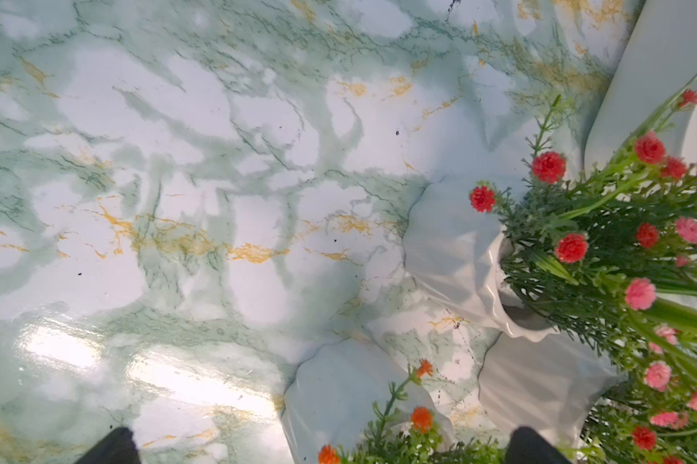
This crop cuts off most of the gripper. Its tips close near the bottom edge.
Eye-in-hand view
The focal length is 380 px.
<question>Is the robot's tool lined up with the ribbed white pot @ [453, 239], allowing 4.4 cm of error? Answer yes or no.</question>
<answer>no</answer>
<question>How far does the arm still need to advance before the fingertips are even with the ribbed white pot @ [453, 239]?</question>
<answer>Close to 13.5 cm.</answer>
